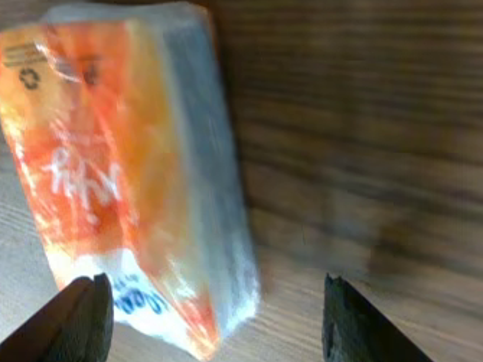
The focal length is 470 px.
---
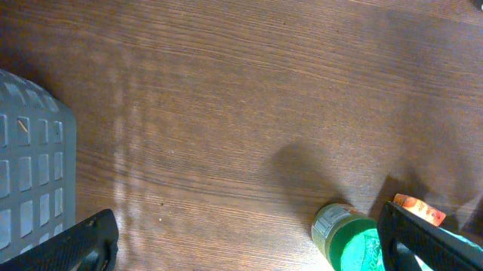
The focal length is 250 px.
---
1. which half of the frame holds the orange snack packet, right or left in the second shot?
right
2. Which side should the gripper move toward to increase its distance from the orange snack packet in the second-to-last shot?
right
